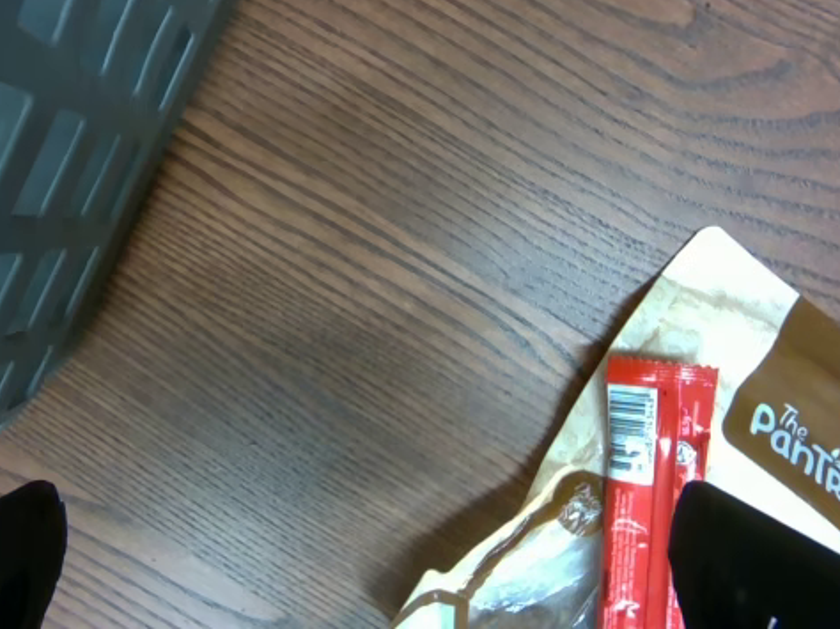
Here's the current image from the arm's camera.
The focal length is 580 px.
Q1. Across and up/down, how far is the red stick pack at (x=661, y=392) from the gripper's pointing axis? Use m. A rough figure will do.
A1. 0.10 meters right, then 0.04 meters down

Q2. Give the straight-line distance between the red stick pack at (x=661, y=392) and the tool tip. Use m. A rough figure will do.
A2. 0.14 meters

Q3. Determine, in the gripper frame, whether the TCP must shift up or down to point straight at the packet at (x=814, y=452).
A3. down

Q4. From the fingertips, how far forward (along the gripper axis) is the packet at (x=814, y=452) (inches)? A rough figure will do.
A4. 3 inches

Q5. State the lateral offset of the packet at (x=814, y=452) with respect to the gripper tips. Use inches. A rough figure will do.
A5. 6 inches right

